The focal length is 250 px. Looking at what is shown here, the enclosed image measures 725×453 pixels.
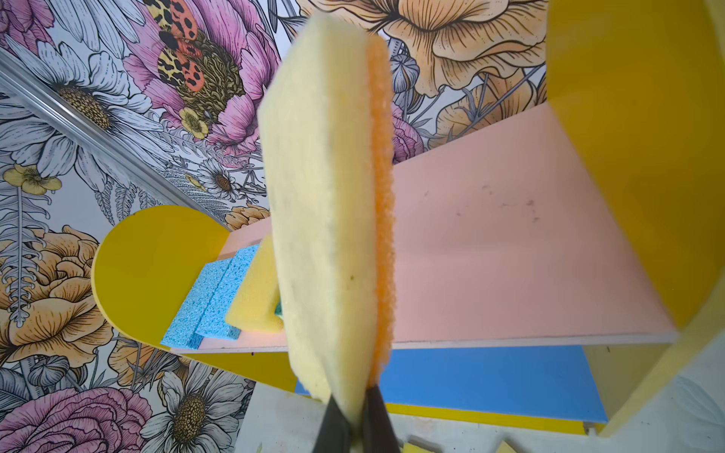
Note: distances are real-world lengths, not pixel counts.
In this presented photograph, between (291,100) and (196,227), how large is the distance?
41.6 centimetres

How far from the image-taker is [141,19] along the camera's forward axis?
395 mm

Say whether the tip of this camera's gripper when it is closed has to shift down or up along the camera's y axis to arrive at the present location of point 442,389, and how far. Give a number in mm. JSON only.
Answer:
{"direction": "down", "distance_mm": 164}

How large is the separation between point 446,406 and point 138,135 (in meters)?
0.804

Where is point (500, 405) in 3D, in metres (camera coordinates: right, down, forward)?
(0.196, 0.210, 0.343)

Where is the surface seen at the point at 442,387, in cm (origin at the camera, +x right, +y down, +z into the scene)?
(13.4, 21.2, 39.0)

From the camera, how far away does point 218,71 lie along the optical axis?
1.431 ft

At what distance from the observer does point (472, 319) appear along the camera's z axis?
0.167 metres

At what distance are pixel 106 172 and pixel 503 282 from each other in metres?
0.837

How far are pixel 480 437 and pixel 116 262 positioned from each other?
0.617 meters

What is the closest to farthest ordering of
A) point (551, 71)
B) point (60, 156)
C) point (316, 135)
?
point (316, 135), point (551, 71), point (60, 156)

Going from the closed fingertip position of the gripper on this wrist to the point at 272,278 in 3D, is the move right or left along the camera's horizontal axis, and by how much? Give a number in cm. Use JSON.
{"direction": "left", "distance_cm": 8.7}

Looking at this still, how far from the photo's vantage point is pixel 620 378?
21.2cm

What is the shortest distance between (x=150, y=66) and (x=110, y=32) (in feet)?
0.195

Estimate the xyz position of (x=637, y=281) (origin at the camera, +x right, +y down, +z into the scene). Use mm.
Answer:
(147, 20, 132)

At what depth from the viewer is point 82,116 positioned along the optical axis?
561 mm

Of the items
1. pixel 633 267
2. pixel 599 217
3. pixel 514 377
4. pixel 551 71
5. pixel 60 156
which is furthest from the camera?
pixel 60 156

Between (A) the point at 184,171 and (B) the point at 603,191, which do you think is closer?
(B) the point at 603,191

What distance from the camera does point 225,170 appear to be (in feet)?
2.018

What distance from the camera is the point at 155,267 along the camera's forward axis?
361 millimetres

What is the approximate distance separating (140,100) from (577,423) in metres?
0.939

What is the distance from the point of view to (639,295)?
12.9 cm

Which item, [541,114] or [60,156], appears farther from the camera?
[60,156]

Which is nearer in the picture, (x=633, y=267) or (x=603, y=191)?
(x=633, y=267)

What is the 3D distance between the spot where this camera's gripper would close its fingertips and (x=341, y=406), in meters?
0.025

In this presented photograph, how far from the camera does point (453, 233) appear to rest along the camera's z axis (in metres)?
0.210

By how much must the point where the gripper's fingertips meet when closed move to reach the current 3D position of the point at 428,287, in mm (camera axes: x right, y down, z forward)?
(58, -16, 102)
